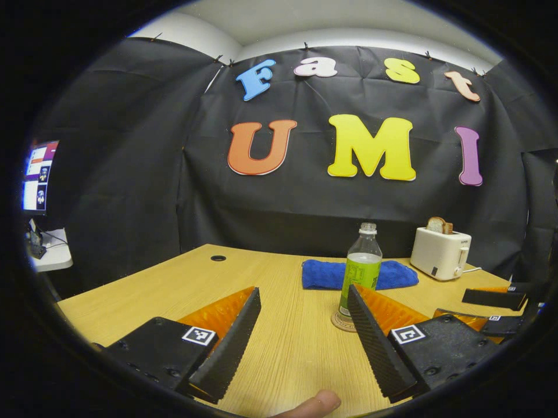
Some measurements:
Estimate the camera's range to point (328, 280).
About 0.420m
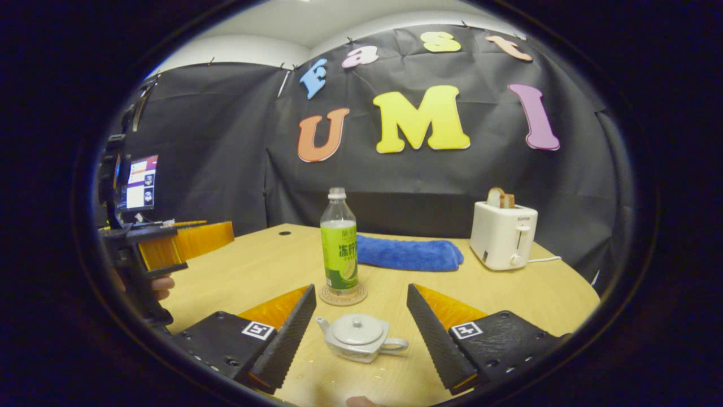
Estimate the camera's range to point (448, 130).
About 0.530m
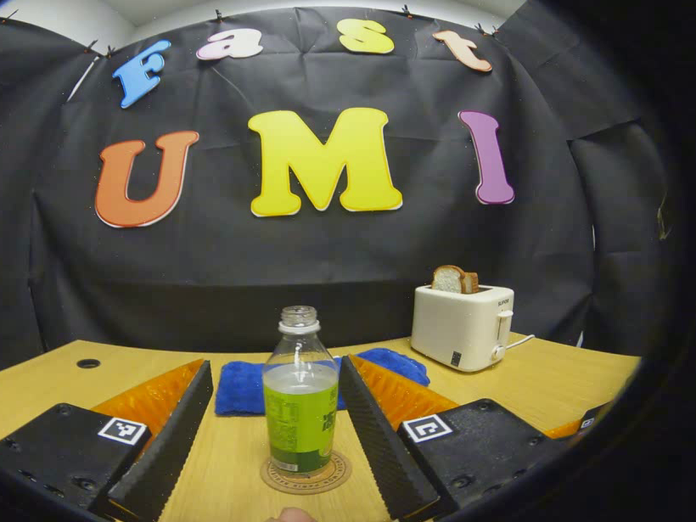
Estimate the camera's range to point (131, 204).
About 0.453m
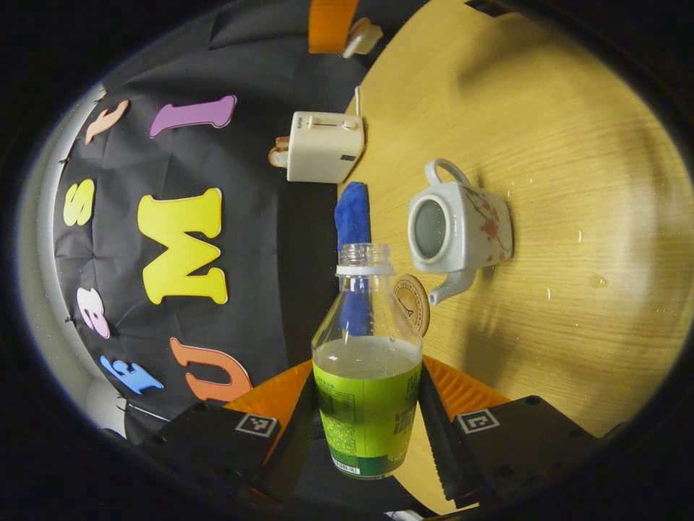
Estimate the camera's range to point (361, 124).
About 0.390m
